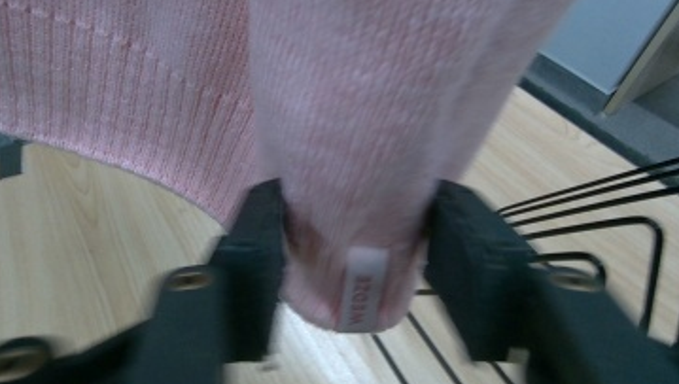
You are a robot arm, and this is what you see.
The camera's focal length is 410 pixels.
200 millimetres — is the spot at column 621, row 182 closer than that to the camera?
no
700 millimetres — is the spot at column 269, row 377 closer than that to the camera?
yes
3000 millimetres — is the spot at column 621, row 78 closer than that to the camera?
yes
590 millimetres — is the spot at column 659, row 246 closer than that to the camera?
yes
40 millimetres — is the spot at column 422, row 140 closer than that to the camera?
no
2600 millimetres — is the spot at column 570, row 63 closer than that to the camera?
yes
